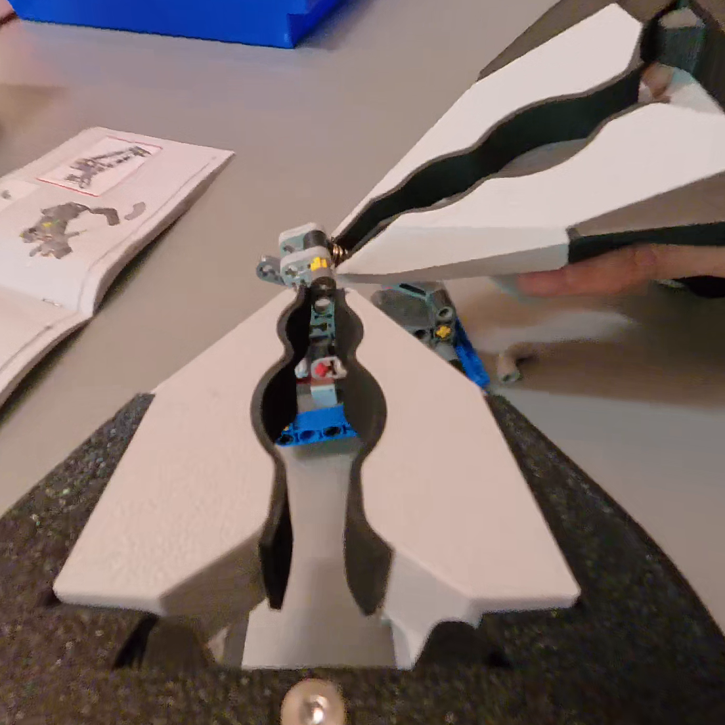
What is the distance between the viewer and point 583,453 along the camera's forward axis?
0.624 ft

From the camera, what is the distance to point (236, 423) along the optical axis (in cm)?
8.9

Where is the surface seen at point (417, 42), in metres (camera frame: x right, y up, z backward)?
(0.036, 0.227, -0.375)

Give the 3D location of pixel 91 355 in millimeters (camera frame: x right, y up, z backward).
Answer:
(-117, 3, -216)

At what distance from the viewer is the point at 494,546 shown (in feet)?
0.239

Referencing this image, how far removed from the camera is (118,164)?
0.958 feet

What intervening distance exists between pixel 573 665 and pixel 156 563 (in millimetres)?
50

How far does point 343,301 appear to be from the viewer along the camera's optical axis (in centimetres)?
12.8

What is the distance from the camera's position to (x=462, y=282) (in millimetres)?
239

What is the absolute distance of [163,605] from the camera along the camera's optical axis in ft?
0.203

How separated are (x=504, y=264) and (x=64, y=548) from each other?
12.0 cm

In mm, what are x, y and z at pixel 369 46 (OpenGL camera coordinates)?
(2, 226, -374)

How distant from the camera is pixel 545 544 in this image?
0.242 ft

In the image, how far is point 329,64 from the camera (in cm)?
36.1
